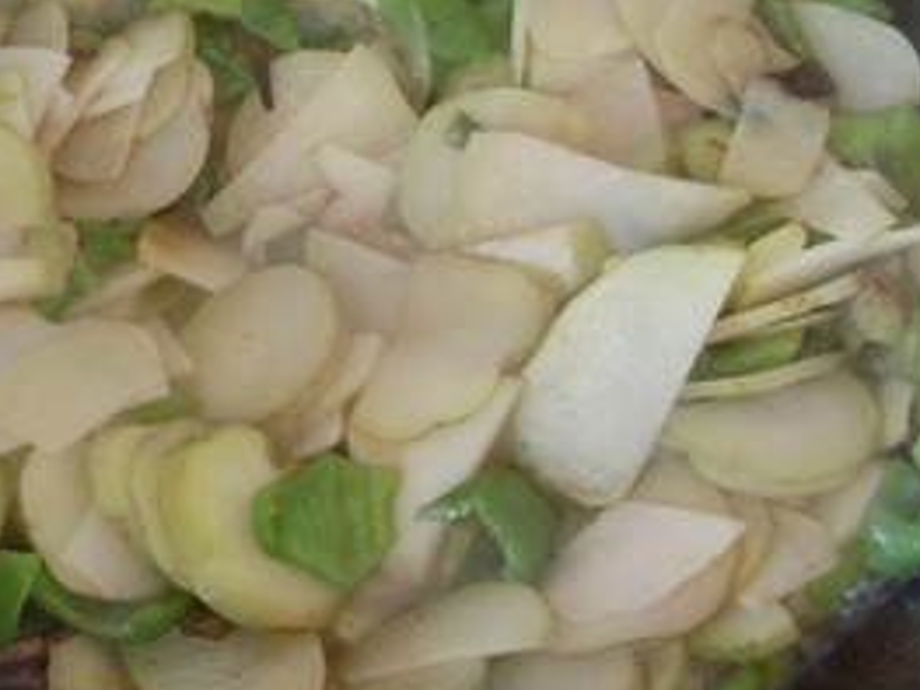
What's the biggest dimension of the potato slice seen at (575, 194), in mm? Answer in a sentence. At its longest, the potato slice seen at (575, 194) measures roughly 61 millimeters.
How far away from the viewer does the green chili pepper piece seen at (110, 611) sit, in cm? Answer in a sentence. The range from the camera to the green chili pepper piece seen at (110, 611) is 56.6 centimeters.
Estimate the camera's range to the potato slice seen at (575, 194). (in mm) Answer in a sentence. The distance from the camera to the potato slice seen at (575, 194) is 599 millimeters.
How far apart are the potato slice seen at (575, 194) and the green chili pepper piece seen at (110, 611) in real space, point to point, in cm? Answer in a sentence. The distance separating the potato slice seen at (575, 194) and the green chili pepper piece seen at (110, 611) is roughly 13.2 centimeters.
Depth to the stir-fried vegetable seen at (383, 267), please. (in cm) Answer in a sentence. The z-distance from the camera to the stir-fried vegetable seen at (383, 267) is 60.3 centimeters.
